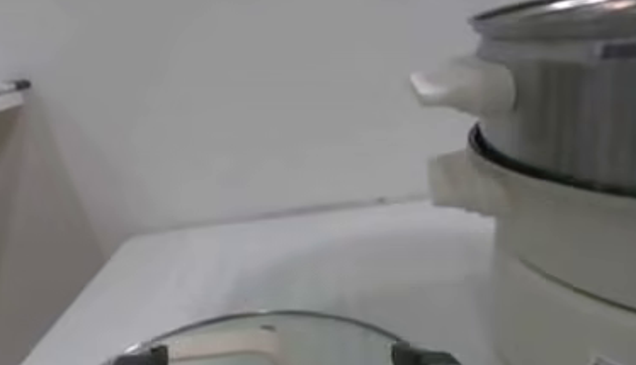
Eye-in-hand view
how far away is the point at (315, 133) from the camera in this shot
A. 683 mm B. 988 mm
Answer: A
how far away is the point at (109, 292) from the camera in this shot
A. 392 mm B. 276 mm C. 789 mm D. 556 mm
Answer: D
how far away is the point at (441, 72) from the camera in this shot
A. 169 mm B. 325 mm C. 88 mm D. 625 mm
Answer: B
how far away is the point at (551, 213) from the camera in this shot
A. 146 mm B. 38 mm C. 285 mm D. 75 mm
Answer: C
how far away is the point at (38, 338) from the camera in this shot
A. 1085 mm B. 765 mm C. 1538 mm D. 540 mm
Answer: B
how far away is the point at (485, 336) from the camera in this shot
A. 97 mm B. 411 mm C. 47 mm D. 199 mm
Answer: B
